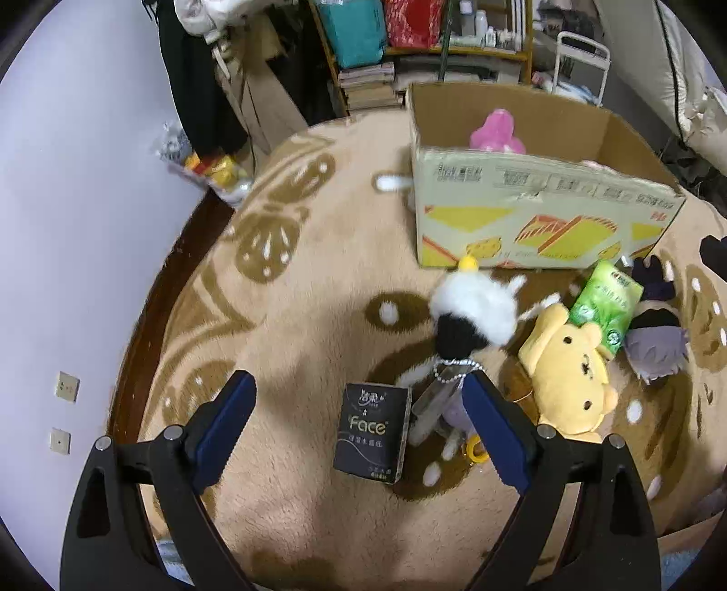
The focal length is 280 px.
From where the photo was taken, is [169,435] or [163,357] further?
[163,357]

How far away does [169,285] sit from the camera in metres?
0.909

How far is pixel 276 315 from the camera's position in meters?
0.239

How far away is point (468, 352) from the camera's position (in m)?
0.172

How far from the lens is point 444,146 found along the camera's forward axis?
259 mm

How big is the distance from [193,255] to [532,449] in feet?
3.983

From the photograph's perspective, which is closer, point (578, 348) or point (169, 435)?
point (169, 435)

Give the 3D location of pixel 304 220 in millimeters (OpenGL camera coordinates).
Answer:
(-61, 83, -299)

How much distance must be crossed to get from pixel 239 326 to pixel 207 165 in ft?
2.764

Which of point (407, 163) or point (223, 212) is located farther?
point (223, 212)

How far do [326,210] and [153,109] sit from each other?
37.18 inches

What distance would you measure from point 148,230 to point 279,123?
2.017 feet

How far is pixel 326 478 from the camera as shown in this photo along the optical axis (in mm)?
174

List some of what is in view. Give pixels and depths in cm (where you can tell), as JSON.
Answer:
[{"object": "yellow bear plush", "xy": [568, 373], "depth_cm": 13.8}, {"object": "black tissue pack", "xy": [370, 432], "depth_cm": 16.1}, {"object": "green tissue pack", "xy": [607, 305]}, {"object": "white-and-black fluffy toy", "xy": [473, 314], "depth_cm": 16.3}, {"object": "open cardboard box", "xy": [541, 200], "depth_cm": 14.3}]

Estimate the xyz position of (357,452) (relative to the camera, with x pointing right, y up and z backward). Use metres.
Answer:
(-0.001, -0.099, -0.159)

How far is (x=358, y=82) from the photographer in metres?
0.744

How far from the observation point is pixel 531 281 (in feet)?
0.698

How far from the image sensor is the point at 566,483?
0.143 feet
